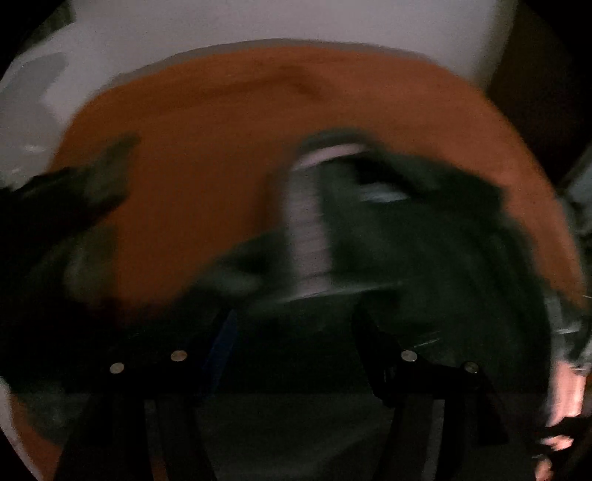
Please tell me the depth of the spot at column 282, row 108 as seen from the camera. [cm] 30.7 centimetres
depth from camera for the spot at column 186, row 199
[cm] 24.9 centimetres
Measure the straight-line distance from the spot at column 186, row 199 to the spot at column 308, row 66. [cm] 38.8 centimetres
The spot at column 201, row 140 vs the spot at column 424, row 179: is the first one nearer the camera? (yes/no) No
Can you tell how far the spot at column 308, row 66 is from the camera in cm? 36.8 centimetres
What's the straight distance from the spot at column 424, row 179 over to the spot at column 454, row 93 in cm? 43.7 centimetres
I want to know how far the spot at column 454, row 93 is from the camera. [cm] 37.4 centimetres
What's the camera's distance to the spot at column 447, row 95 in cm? 36.3 centimetres
